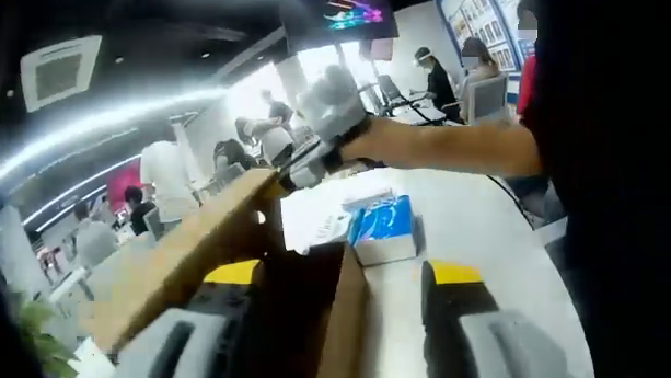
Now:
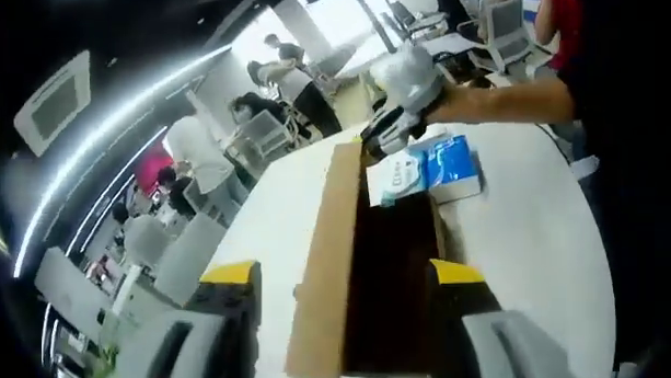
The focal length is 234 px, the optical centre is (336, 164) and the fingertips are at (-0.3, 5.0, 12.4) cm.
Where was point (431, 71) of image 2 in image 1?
[352, 95]
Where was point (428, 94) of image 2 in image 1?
[345, 119]
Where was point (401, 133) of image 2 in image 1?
[310, 161]
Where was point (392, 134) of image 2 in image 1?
[303, 162]
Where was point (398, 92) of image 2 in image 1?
[311, 113]
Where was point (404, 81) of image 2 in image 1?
[317, 100]
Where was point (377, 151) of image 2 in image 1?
[286, 181]
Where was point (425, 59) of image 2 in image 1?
[343, 80]
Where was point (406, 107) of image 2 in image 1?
[318, 131]
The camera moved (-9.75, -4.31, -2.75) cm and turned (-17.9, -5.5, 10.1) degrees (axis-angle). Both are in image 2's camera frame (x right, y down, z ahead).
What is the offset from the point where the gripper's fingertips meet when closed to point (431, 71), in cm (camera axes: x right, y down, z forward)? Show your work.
In image 1: (352, 95)
Lens distortion: too large to triangulate
Estimated depth ≈ 24.7 cm
Right of the camera ≈ 11.4 cm
Down from the camera ≈ -11.1 cm
From the fingertips = (right, down, depth) − fingertips = (11.4, -11.1, 24.7) − (-0.3, 5.0, 12.4) = (11.7, -16.1, 12.3) cm
Between the fingers? no
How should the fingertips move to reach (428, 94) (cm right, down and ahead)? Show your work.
In image 1: (345, 119)
Lens distortion: too large to triangulate
Estimated depth ≈ 26.2 cm
Right of the camera ≈ 11.3 cm
Down from the camera ≈ -8.6 cm
From the fingertips = (right, down, depth) − fingertips = (11.3, -8.6, 26.2) − (-0.3, 5.0, 12.4) = (11.6, -13.6, 13.8) cm
Between the fingers? no
